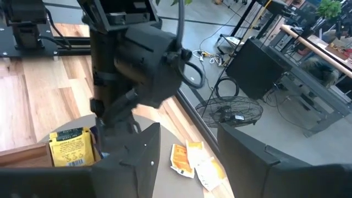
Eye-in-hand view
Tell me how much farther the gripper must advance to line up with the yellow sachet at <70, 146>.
approximately 18.6 centimetres
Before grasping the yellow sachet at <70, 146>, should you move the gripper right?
no
